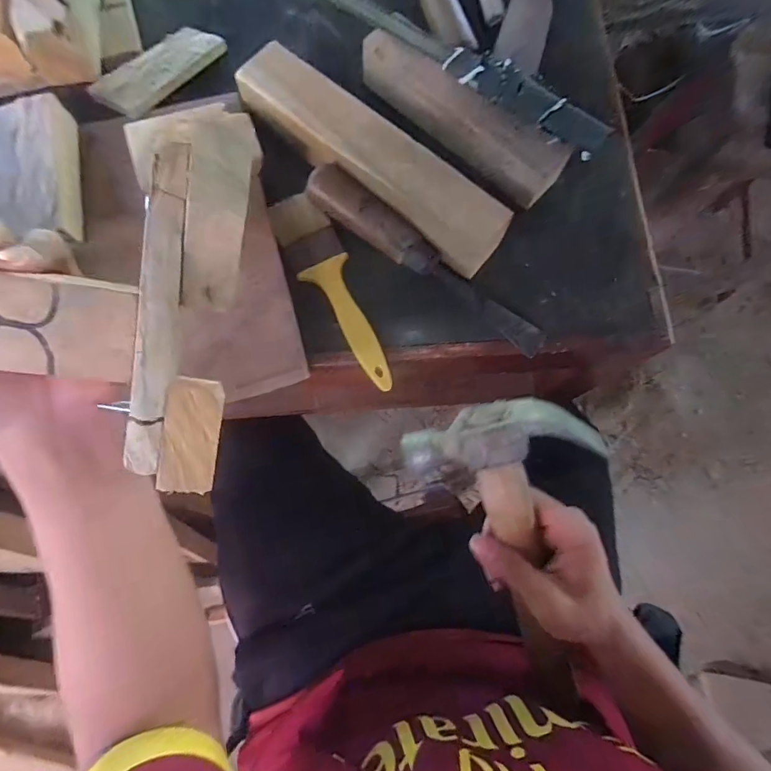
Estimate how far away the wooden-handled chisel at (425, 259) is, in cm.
35.5
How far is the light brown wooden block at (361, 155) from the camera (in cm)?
35.9
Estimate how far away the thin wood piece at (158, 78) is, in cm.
39.0
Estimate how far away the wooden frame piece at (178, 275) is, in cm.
19.4
